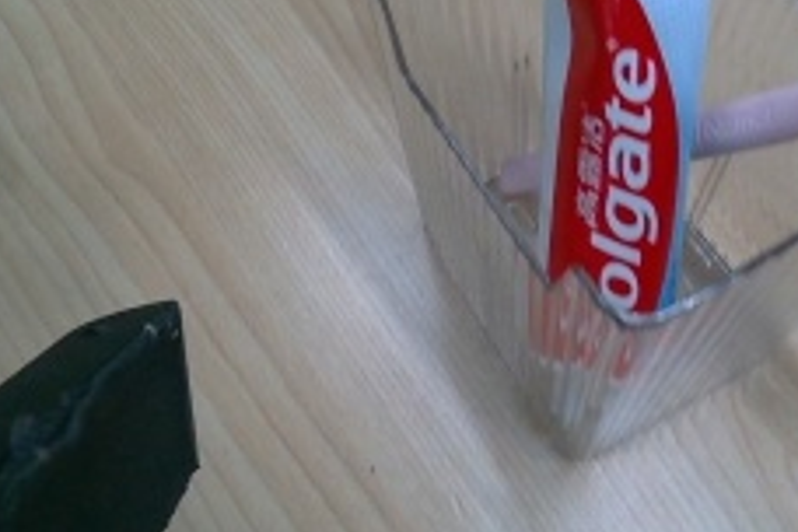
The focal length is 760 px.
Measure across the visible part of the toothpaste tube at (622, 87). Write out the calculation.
Real span ≈ 3.5 cm
Endpoints: (543, 86), (696, 89)
Apparent span = √((696 - 543)² + (89 - 86)²) = 153 px
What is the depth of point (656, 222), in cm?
17.6
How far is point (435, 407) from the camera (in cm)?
22.8
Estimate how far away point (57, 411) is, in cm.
6.7
